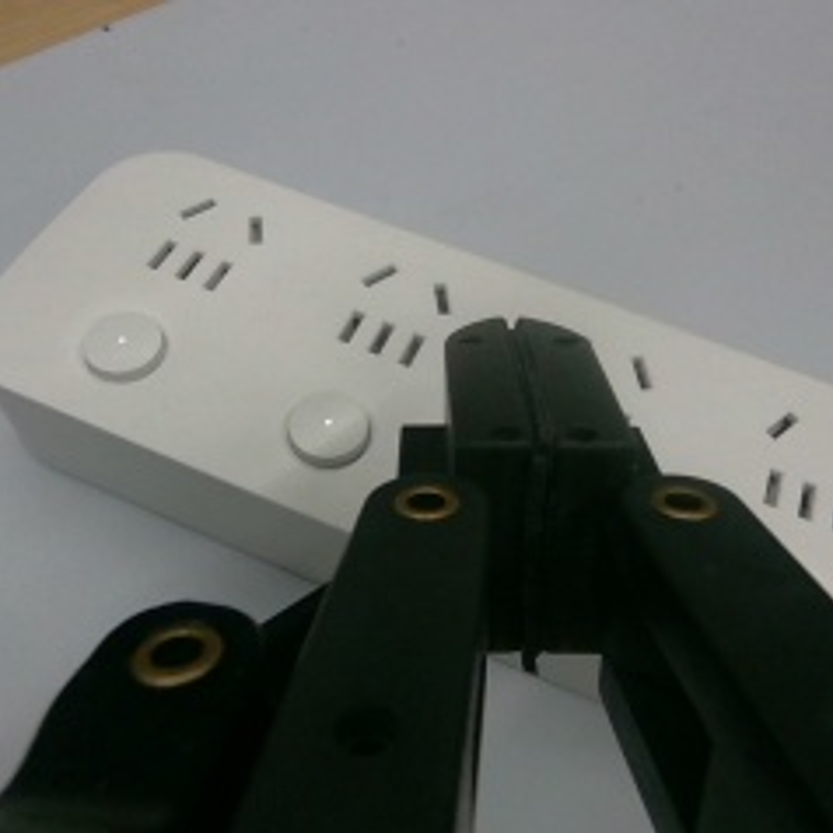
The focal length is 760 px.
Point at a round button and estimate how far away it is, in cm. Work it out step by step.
Position in the image: (327, 425)
Opposite edges: (288, 430), (369, 430)
Size in the image = 369 − 288 = 81 px
True size ≈ 1.4 cm
Distance from the camera = focal length × true size ÷ size in the image = 760 × 1.4 ÷ 81 = 13.1 cm
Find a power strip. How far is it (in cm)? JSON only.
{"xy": [208, 330], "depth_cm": 14.6}
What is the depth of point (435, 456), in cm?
9.1
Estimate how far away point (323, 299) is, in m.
0.152
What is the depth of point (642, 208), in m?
0.216
